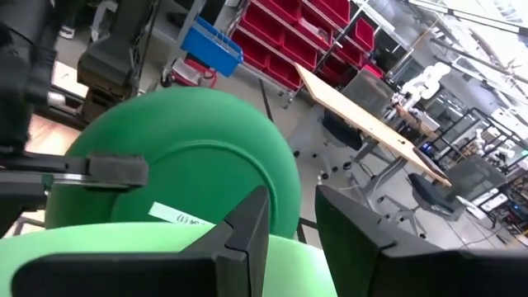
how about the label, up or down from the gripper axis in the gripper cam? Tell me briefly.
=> Down in the wrist-cam view.
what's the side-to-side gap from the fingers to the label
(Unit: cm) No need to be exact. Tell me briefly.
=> 8 cm left to line up with the label.
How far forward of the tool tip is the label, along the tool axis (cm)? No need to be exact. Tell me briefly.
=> 6 cm more.
